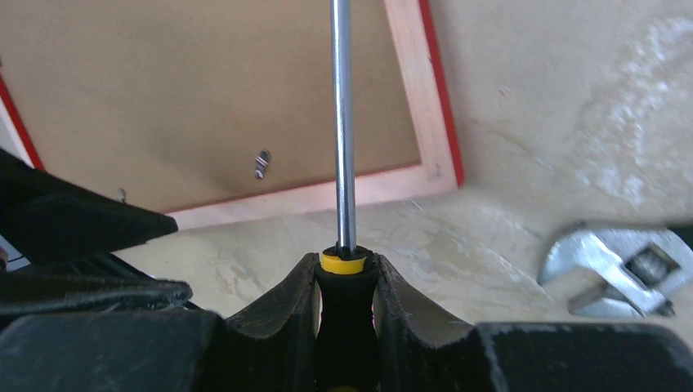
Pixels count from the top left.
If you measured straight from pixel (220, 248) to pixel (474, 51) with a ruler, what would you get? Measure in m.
0.242
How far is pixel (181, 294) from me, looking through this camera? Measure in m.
0.191
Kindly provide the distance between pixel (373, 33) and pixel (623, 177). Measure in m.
0.138
